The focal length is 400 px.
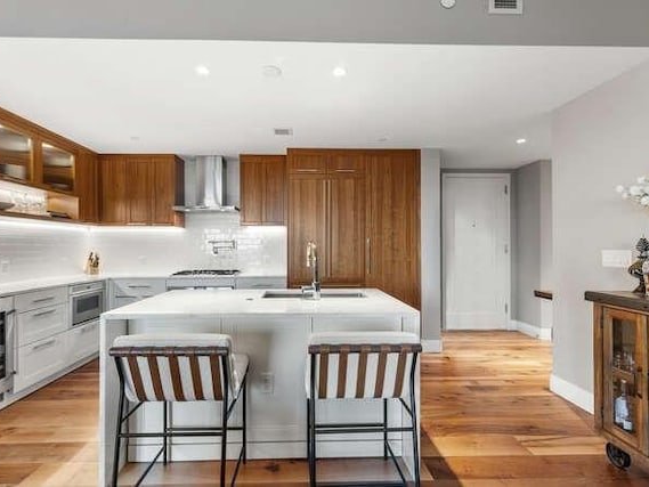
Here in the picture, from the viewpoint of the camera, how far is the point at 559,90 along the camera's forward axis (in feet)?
10.0

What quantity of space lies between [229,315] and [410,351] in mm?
970

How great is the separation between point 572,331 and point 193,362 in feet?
9.84

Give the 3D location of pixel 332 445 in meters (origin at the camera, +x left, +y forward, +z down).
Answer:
(-0.05, 2.44, 1.23)

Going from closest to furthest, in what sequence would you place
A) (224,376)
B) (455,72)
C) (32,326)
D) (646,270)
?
(224,376) → (646,270) → (455,72) → (32,326)

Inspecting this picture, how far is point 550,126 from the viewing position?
3991 millimetres

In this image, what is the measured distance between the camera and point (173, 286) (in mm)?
4665

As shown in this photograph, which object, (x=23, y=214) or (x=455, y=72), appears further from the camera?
(x=23, y=214)

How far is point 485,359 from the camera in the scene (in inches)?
178

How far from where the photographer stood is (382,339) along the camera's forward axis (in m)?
1.88

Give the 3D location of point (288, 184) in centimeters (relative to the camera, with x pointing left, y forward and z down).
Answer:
(43, 468, -70)

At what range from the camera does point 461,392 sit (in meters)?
3.52

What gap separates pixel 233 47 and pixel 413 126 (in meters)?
2.09

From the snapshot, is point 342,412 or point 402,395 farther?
point 342,412

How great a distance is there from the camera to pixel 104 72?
261cm

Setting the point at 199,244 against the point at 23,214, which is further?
the point at 199,244

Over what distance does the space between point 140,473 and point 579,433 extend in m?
2.83

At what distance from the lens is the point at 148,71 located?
260cm

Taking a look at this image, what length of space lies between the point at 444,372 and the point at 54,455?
331 centimetres

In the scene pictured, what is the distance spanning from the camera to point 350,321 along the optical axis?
2411 millimetres

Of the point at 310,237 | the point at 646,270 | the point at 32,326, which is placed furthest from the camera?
the point at 310,237

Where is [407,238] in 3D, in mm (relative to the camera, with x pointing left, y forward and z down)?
(-979, 4762, -54)

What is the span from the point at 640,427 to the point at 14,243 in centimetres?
515
